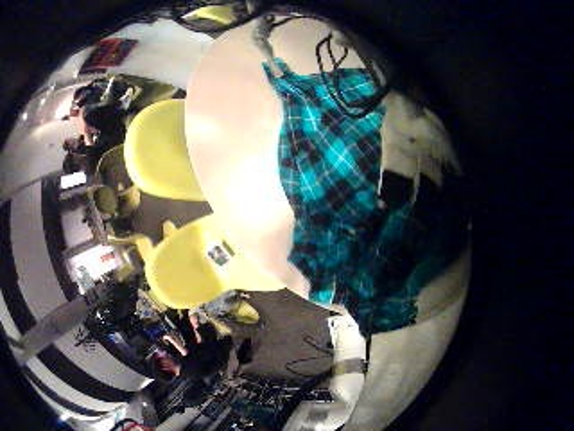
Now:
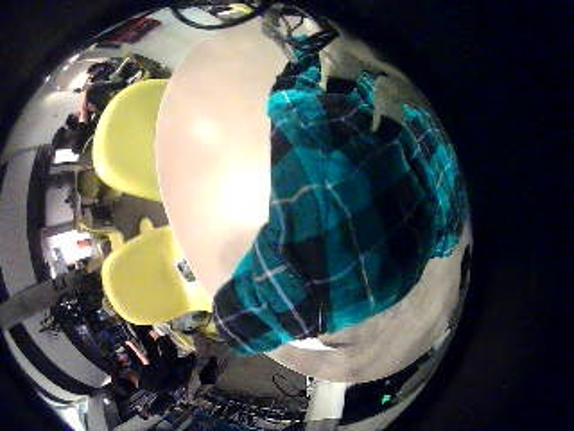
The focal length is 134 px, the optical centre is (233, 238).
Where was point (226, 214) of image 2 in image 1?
[252, 198]
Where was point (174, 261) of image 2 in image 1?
[205, 251]
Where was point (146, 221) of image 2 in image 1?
[168, 224]
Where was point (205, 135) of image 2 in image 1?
[230, 153]
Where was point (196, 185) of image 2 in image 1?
[231, 184]
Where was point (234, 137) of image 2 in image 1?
[249, 153]
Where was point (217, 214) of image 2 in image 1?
[247, 199]
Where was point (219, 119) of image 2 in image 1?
[238, 142]
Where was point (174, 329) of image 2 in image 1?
[210, 315]
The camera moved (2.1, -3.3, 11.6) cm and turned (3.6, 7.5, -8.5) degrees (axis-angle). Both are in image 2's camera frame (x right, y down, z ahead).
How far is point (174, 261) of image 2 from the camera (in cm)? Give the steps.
Match in image 1: (205, 251)
Lens distortion: small
Corrected for the turn = (205, 251) rotated by (-3.6, -7.5, 8.5) degrees = (183, 254)
Shift in x = 183 - 174 = 9 px, too small to triangulate
Depth by eye: about 70.3 cm
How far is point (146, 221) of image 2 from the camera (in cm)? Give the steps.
Match in image 1: (168, 224)
Lens distortion: too large to triangulate
Depth by eye: about 156.4 cm
